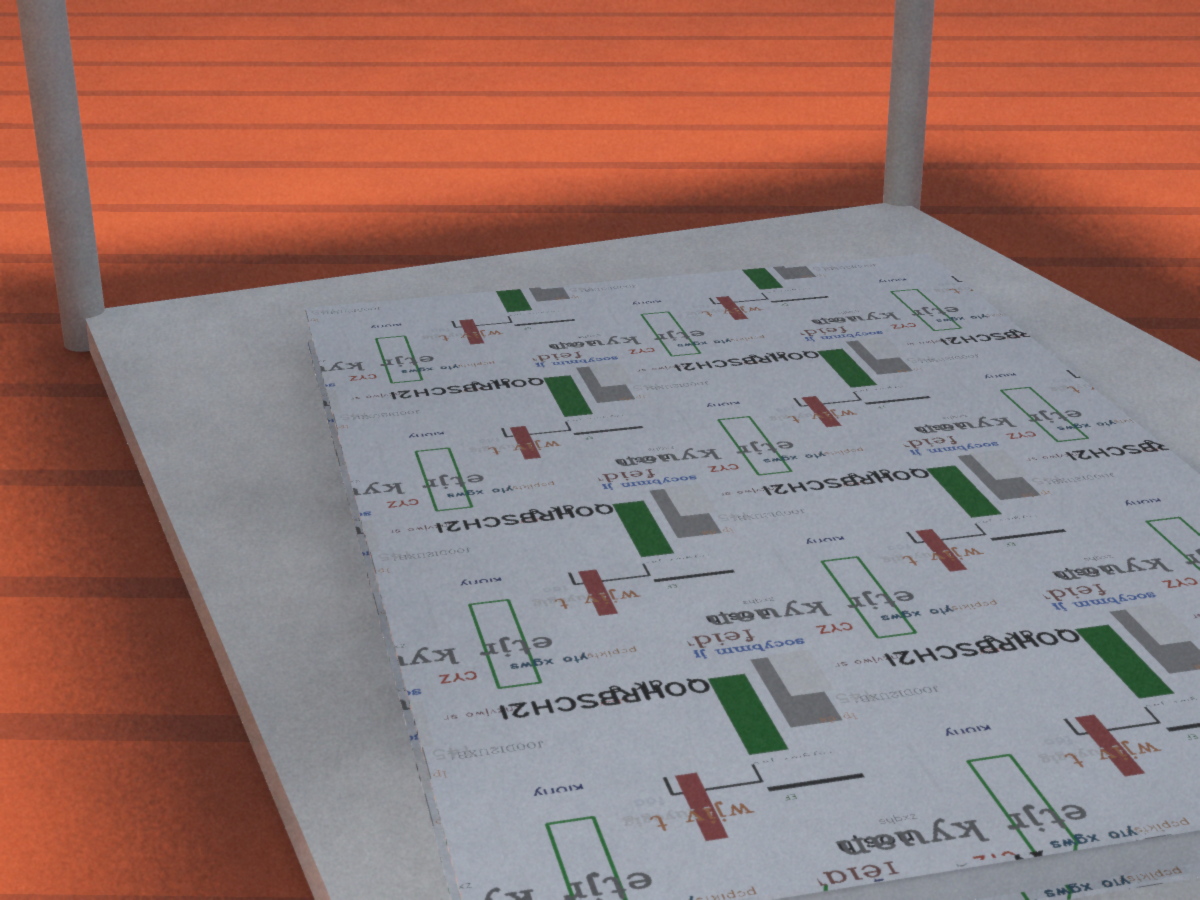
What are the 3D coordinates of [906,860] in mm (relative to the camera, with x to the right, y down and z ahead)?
(43, 57, 257)

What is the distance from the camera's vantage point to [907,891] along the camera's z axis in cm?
25.9

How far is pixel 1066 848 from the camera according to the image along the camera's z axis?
0.853 ft

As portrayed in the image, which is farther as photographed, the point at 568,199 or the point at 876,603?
the point at 568,199

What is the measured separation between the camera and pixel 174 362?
45.0 cm

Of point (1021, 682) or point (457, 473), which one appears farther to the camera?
point (457, 473)

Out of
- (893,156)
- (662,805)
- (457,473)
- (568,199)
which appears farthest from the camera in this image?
(568,199)

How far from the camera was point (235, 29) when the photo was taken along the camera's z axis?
839 millimetres

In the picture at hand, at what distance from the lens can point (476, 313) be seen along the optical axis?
1.484 feet

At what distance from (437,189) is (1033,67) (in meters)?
0.288

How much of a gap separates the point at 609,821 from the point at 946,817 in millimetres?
49

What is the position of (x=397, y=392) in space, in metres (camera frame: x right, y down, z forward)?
(-0.045, -0.013, 0.408)

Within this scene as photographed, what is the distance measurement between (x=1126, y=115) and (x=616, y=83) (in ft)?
0.655

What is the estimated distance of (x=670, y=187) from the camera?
614mm

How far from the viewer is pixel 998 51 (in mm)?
791

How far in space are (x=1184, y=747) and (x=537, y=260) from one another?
0.277 meters

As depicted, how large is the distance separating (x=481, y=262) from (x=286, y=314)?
63 millimetres

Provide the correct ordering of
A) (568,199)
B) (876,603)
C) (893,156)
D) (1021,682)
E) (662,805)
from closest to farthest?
(662,805) < (1021,682) < (876,603) < (893,156) < (568,199)

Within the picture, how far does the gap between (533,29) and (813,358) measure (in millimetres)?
452

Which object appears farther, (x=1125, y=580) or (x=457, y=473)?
(x=457, y=473)

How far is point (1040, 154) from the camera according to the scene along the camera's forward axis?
64.7cm

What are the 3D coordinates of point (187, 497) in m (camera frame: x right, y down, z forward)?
(-0.086, 0.010, 0.383)

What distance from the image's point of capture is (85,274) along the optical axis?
0.473m
